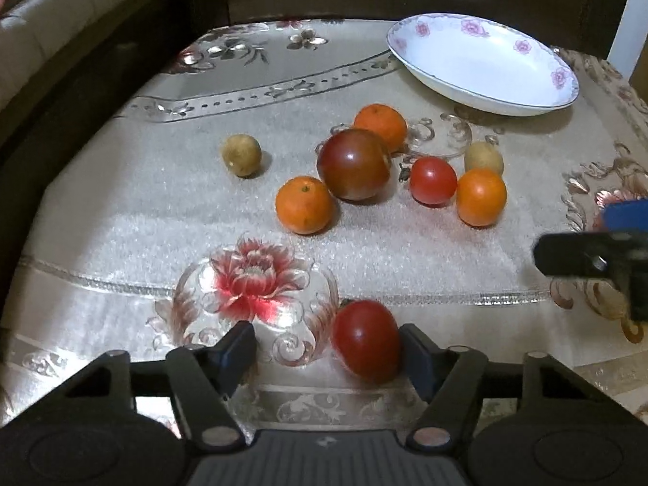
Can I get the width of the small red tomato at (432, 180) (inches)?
1.1 inches
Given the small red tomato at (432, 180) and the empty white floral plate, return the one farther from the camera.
The empty white floral plate
